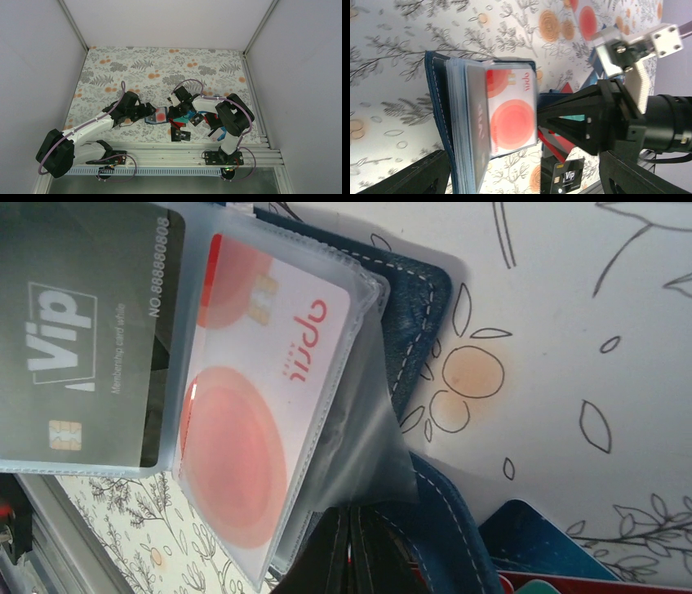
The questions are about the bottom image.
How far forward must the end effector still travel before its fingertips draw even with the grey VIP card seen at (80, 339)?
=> Roughly 19 mm
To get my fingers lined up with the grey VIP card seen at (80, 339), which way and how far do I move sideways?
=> 75 mm left
